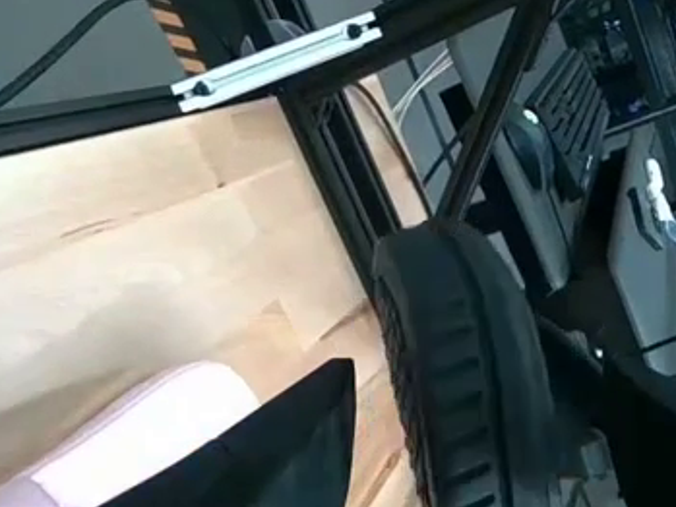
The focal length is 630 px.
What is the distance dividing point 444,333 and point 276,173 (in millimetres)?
414

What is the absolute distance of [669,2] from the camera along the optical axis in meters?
3.144

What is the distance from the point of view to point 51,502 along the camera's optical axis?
0.275 metres

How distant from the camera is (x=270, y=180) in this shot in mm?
494

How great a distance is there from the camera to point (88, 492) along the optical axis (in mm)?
290

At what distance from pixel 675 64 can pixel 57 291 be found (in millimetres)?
3620

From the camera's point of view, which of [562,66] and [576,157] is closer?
[576,157]

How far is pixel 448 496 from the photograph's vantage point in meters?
0.098

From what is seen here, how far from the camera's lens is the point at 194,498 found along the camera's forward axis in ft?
0.204

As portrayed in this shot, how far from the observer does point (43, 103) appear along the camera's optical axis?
0.364 metres

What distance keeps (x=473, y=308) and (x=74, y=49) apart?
0.359m

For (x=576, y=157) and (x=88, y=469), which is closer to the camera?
(x=88, y=469)

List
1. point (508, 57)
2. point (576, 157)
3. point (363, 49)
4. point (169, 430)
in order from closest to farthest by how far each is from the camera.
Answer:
point (169, 430) → point (508, 57) → point (363, 49) → point (576, 157)

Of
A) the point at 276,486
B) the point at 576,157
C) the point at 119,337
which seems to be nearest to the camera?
the point at 276,486

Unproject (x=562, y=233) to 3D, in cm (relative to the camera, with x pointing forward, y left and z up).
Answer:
(84.9, -31.6, 2.9)

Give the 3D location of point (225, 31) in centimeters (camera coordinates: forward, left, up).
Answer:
(50.7, 8.4, 17.0)

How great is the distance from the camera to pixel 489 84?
1.474 feet

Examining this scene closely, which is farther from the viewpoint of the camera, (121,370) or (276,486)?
(121,370)

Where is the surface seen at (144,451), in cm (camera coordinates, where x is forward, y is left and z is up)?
(31.1, 9.1, -9.5)

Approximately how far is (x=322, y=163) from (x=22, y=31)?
231 mm

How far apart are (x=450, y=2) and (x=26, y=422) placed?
362mm

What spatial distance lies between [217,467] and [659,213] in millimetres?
1106

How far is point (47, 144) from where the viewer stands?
14.10 inches
